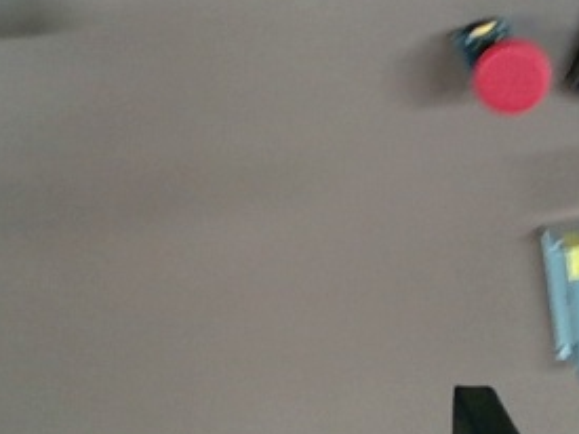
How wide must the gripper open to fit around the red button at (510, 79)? 3.9 centimeters
